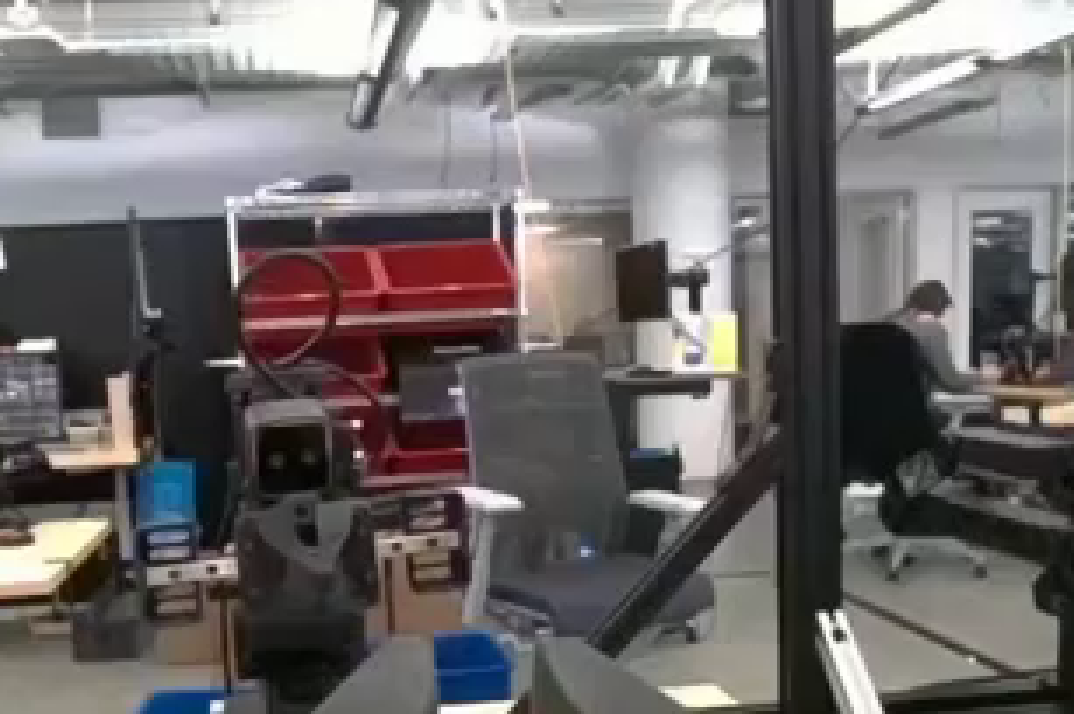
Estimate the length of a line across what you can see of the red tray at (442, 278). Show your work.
True size ≈ 49.1 cm
Opposite edges: (384, 280), (514, 272)
Size in pixels = √((514 - 384)² + (280 - 272)²) = 130 px
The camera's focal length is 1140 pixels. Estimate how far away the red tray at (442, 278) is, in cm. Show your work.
Distance from the camera = focal length · true size / size in pixels = 1140 · 49.1 / 130 = 430.6 cm
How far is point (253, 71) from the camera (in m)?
4.630
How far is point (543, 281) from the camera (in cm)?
452.8
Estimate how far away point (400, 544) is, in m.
0.642
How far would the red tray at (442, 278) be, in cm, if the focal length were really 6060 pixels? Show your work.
Distance from the camera = focal length · true size / size in pixels = 6060 · 49.1 / 130 = 2288.8 cm
